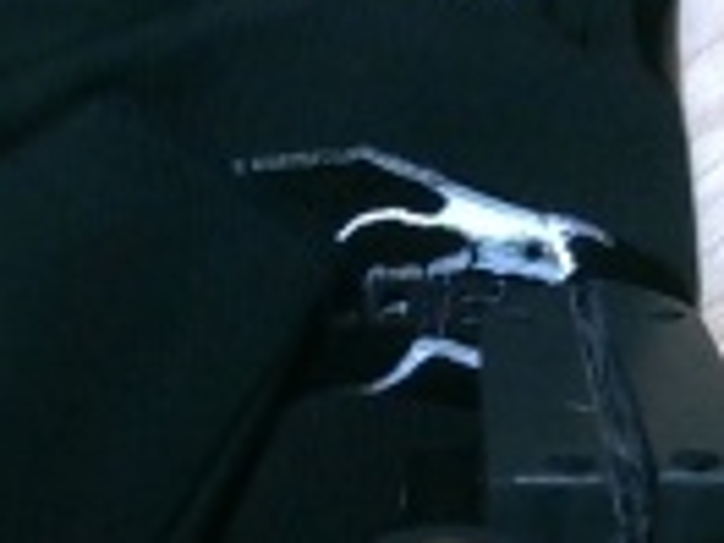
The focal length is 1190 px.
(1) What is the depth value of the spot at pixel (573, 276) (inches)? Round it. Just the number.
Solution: 4
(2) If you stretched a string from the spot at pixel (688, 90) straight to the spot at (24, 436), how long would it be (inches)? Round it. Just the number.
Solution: 3
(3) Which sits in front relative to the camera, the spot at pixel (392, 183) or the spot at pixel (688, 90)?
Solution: spot at pixel (392, 183)
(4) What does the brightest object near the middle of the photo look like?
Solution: It is a whitish, branching object with thin, curved prongs, although its exact identity is unclear.
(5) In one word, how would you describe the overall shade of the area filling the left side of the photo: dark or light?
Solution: Dark
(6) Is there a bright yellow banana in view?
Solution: No, there is no bright yellow banana in view.
